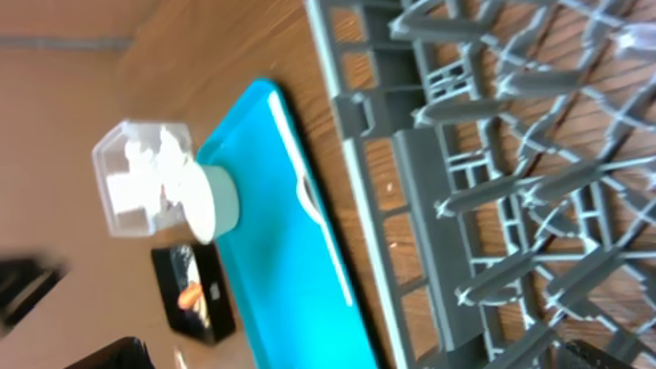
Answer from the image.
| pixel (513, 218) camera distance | 28.7cm |
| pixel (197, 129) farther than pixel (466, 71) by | 42.8cm |
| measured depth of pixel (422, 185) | 30.1cm |
